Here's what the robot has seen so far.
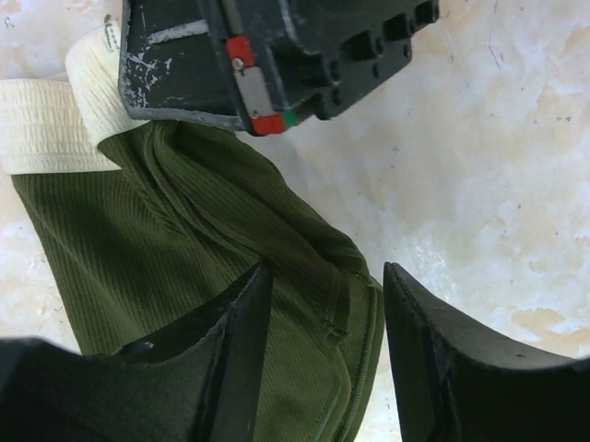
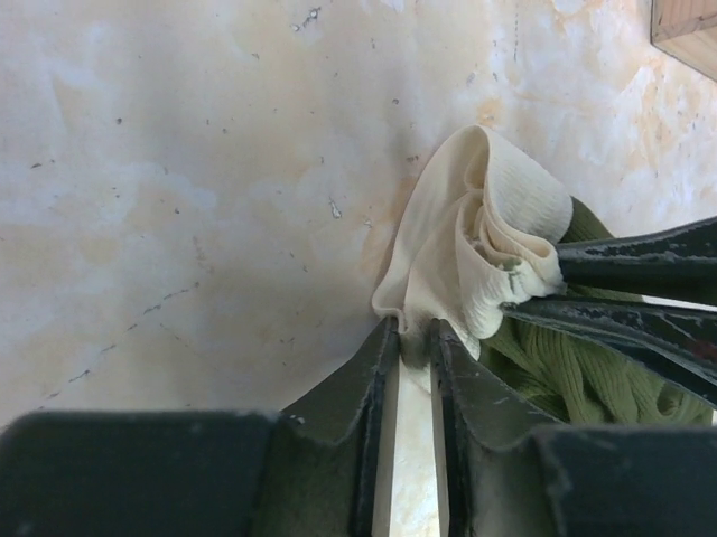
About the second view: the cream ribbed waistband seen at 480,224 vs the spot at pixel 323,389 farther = cream ribbed waistband seen at 480,224
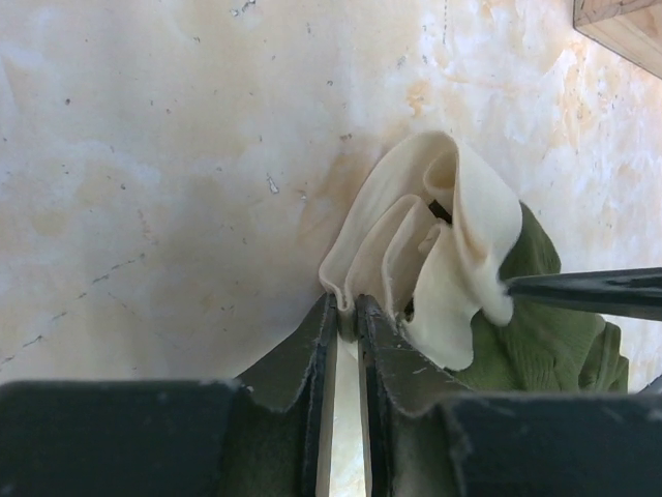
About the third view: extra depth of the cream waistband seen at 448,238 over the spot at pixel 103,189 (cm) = 2.8
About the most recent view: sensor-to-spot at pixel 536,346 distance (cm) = 16.3
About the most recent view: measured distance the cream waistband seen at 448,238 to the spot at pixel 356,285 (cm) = 3.4
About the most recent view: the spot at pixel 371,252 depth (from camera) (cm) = 14.9
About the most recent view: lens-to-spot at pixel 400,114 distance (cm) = 16.7
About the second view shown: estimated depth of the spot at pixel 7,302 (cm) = 10.4
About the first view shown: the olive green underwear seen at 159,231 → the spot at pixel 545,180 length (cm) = 18.8
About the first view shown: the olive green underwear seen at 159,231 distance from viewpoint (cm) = 17.2
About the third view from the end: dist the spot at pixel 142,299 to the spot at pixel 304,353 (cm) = 7.6
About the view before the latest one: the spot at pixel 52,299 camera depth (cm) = 10.7
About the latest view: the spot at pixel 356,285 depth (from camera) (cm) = 14.9
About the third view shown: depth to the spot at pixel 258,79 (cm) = 13.2
